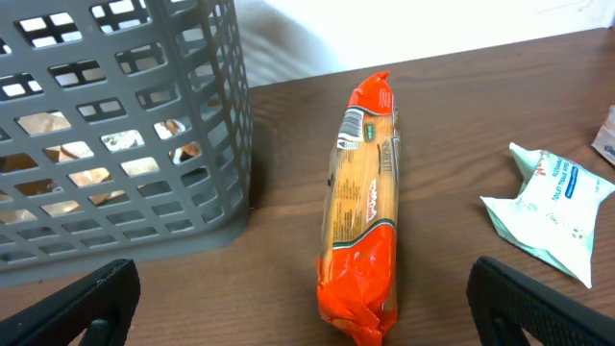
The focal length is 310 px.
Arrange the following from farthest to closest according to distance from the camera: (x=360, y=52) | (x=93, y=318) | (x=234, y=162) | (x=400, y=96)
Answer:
(x=360, y=52), (x=400, y=96), (x=234, y=162), (x=93, y=318)

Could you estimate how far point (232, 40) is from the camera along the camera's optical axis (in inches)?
11.27

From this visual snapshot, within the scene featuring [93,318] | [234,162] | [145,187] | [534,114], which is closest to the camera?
[93,318]

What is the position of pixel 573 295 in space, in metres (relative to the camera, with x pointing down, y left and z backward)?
(0.087, -0.189, -0.217)

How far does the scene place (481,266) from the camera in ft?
0.287

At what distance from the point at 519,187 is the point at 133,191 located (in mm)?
342

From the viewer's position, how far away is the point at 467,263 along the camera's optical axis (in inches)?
9.79

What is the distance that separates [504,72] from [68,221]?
0.585 metres

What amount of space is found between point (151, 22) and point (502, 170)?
0.336 meters

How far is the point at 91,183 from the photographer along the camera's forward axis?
0.217m

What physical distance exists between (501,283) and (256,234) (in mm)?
251

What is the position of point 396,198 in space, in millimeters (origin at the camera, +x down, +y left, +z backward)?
(22, -75, -254)

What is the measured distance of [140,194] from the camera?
8.94 inches

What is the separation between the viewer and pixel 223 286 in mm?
268

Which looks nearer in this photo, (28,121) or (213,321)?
(28,121)

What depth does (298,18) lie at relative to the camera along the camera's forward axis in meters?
0.528

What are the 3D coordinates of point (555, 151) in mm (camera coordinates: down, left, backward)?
(-22, -270, -332)

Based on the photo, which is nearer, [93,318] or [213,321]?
[93,318]

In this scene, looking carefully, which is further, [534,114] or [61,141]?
[534,114]

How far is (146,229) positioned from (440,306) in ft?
0.785

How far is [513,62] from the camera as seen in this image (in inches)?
19.89

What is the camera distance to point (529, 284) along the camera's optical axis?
2.90 inches

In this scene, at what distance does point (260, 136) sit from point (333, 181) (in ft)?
0.643
